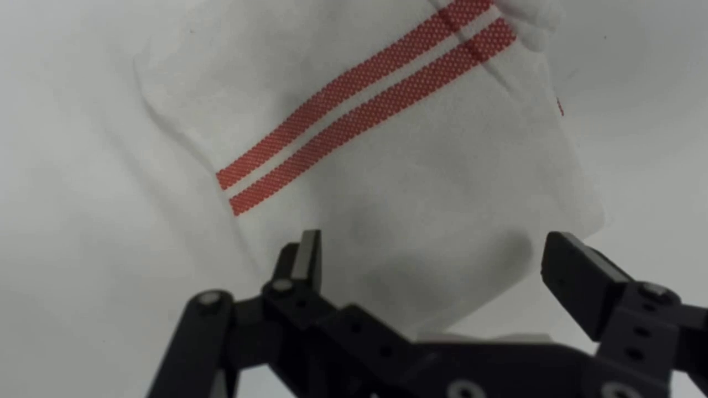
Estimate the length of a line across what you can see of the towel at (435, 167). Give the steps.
Physical span ~ 18.0 cm
Edges: (205, 167), (579, 167)
Span in pixels = 579 - 205 = 374 px
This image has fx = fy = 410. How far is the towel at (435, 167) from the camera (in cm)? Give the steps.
Depth = focal length * physical span / span in pixels = 410 * 18.0 / 374 = 19.7 cm
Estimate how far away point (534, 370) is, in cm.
8.8
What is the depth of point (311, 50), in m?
0.178
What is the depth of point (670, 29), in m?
0.179
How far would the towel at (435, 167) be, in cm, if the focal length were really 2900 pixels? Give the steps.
Depth = focal length * physical span / span in pixels = 2900 * 18.0 / 374 = 139.6 cm
